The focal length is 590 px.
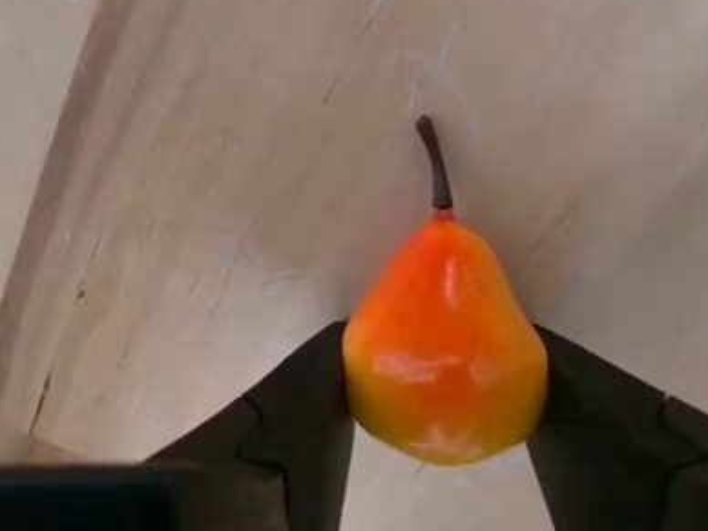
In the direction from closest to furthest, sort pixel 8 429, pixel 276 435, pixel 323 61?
1. pixel 276 435
2. pixel 323 61
3. pixel 8 429

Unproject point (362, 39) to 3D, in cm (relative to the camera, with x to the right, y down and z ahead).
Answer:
(0.1, -3.3, 8.5)

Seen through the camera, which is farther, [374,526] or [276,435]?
[374,526]

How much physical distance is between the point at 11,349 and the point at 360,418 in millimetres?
69

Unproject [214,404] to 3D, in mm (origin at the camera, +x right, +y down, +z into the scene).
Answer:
(-27, 27, 116)

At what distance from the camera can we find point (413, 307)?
0.262ft

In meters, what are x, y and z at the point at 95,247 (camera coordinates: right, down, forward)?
(-0.043, -0.003, 0.102)

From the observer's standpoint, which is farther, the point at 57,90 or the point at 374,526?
the point at 374,526

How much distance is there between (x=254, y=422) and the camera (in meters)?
0.069

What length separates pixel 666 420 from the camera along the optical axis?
2.63 inches

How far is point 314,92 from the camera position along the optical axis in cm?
8.9

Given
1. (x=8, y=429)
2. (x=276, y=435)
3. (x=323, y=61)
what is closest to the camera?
(x=276, y=435)

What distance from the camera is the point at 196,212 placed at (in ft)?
0.322

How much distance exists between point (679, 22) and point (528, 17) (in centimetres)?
2.2

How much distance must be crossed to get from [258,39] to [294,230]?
30mm

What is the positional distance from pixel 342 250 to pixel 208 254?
0.023m

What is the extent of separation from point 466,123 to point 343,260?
0.030 metres

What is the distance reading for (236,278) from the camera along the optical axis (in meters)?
0.103

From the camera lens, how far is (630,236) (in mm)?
97

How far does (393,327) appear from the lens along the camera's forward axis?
0.081 metres

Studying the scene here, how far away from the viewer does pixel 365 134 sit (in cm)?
9.1

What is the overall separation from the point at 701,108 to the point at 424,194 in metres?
0.045

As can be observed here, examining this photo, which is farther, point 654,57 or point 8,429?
point 8,429
